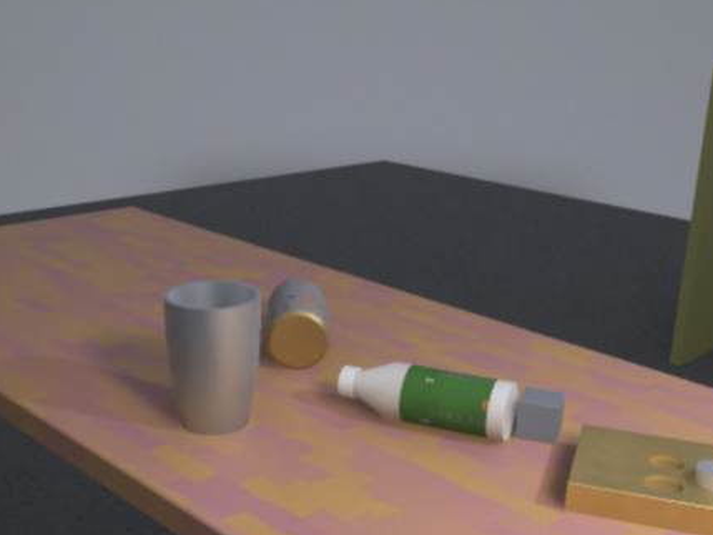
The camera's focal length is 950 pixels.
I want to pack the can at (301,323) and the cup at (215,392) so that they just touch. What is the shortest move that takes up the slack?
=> 9.2 cm
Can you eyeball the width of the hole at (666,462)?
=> 2.7 cm
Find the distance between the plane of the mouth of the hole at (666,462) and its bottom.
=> 0.4 cm
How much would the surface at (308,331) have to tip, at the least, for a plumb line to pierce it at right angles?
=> 90°
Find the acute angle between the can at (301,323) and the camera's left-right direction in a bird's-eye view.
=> 86°
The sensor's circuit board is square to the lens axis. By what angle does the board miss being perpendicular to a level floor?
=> 16°
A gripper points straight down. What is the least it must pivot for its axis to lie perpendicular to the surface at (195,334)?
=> 88°
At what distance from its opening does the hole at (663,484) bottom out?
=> 0.4 cm
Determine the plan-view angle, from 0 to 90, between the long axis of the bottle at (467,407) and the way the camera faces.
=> 68°
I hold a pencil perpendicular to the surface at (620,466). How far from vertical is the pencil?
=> 0°
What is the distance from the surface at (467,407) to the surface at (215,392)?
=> 22.3 cm
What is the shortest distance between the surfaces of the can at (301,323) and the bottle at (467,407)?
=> 8.0 cm
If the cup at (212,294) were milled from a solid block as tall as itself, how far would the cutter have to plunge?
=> 11.4 cm
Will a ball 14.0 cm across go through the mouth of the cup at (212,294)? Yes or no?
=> no
